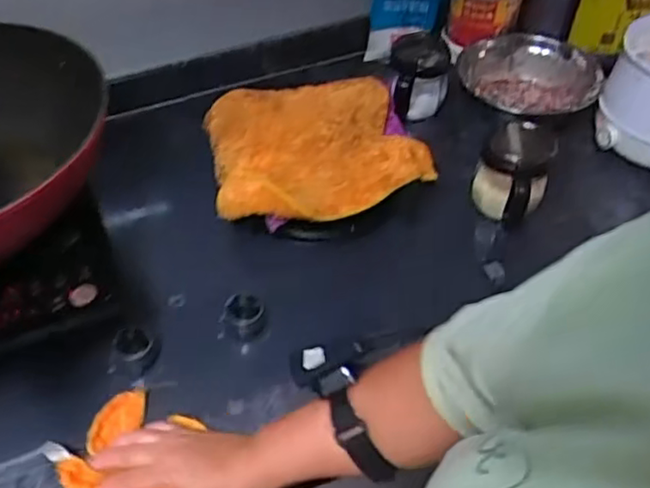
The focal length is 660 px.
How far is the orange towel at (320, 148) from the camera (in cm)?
76.6
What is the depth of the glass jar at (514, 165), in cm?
73.0
